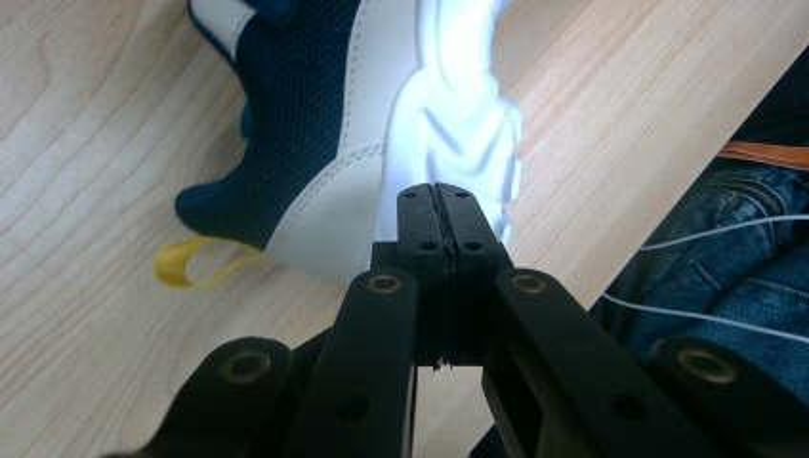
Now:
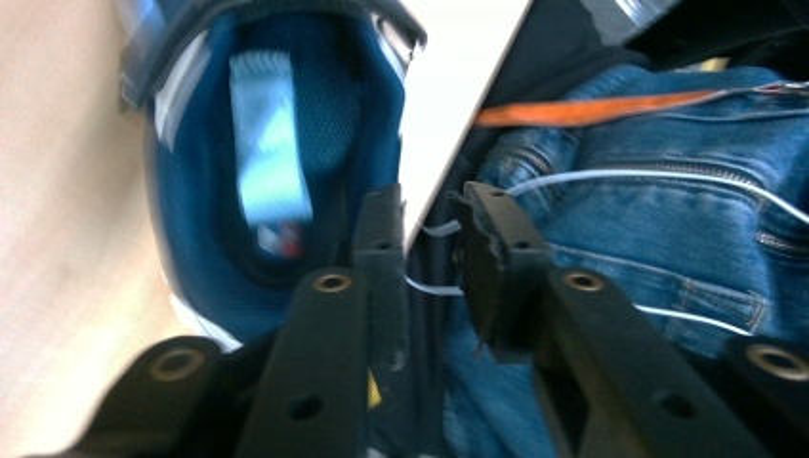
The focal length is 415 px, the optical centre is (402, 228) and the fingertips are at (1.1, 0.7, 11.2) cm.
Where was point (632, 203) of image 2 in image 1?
out of view
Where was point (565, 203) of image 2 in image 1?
[788, 246]
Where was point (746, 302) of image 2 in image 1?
out of view
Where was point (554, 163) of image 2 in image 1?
[787, 206]
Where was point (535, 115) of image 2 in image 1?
[769, 154]
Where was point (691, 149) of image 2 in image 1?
out of view
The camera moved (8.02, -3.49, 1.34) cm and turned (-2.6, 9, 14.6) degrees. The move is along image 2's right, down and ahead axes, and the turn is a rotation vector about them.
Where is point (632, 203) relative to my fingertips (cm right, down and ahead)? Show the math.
Match in image 1: out of view, so can't triangulate
Estimated depth ≈ 23.3 cm
Right of the camera = (x - centre x) · depth / focal length = (632 - 402) · 23.3 / 415 = 12.9 cm
Down from the camera = (y - centre y) · depth / focal length = (203 - 228) · 23.3 / 415 = -1.4 cm
From the fingertips = (right, down, depth) - fingertips = (12.9, -1.4, 23.3) - (1.1, 0.7, 11.2) = (11.8, -2.1, 12.1) cm
Between the fingers? no
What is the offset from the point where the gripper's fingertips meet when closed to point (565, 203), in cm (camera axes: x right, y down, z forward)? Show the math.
Match in image 1: (788, 246)
Lens distortion: small
Corrected for the turn = (788, 246) rotated by (2.6, -9, -14.6) degrees = (674, 147)
Disparity in x = 674 - 565 = 109 px
Pixels from centre = 674 - 402 = 272 px
Depth = (focal length · move right - pixels from centre · move ahead) / disparity = (415 · 8.02 - 272 · 1.34) / 109 = (3328.3 - 364.48) / 109 = 2963.82 / 109 = 27.2 cm
Right of the camera = (x - centre x) · depth / focal length = (565 - 402) · 27.2 / 415 = 10.7 cm
Down from the camera = (y - centre y) · depth / focal length = (203 - 228) · 27.2 / 415 = -1.6 cm
From the fingertips = (right, down, depth) - fingertips = (10.7, -1.6, 27.2) - (1.1, 0.7, 11.2) = (9.6, -2.3, 16.0) cm
Between the fingers? no
